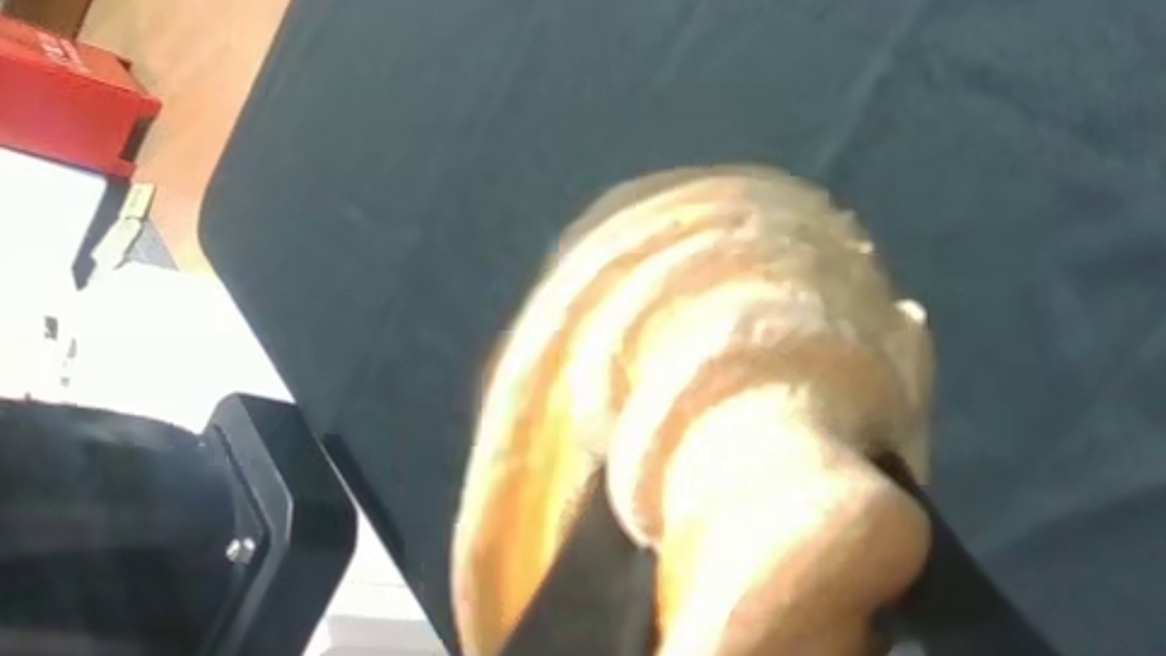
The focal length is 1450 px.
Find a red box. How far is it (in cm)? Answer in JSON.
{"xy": [27, 102], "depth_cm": 292.4}
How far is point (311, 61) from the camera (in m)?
0.623
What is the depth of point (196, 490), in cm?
48.7
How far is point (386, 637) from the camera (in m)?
0.934
